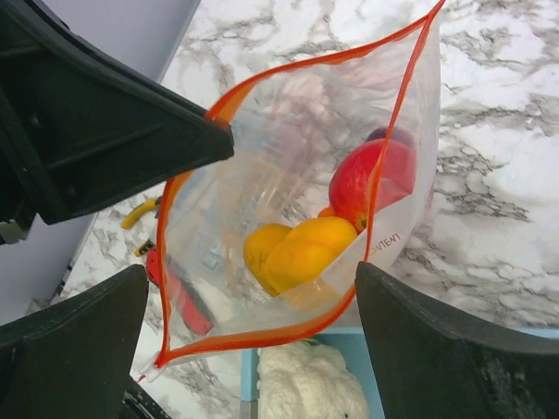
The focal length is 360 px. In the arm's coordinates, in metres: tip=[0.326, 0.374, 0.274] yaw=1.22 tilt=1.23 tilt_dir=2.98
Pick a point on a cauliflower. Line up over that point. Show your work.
Cauliflower: at (311, 400)
Spot straight below the gripper: (379, 311)
Gap right in the picture ≈ -0.037 m
Gap up in the picture ≈ -0.070 m
Picture right, in the arm's axes = (cos(yaw), sin(yaw)) = (cos(1.22), sin(1.22)) = (0.344, 0.939)
Picture up, in the arm's axes = (-sin(yaw), cos(yaw)) = (-0.939, 0.344)
Move = gap right · picture right + gap up · picture up = -0.037 · (0.344, 0.939) + (-0.070) · (-0.939, 0.344) = (0.053, -0.059) m
Target = tip + move = (0.326, 0.374) + (0.053, -0.059) = (0.379, 0.315) m
Distance to move = √(0.053² + (-0.059)²) = 0.079 m
Lined up before moving (within 0.02 m)? 0.079 ≥ 0.02, so no
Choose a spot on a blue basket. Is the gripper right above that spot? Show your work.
Blue basket: at (360, 365)
Spot straight below the gripper: (379, 311)
Gap right in the picture ≈ -0.023 m
Gap up in the picture ≈ -0.051 m
Picture right, in the arm's axes = (cos(yaw), sin(yaw)) = (cos(1.22), sin(1.22)) = (0.344, 0.939)
Picture up, in the arm's axes = (-sin(yaw), cos(yaw)) = (-0.939, 0.344)
Move = gap right · picture right + gap up · picture up = -0.023 · (0.344, 0.939) + (-0.051) · (-0.939, 0.344) = (0.040, -0.039) m
Target = tip + move = (0.326, 0.374) + (0.040, -0.039) = (0.366, 0.335) m
Distance to move = √(0.040² + (-0.039)²) = 0.056 m
Lined up (within 0.02 m)? 0.056 ≥ 0.02, so no
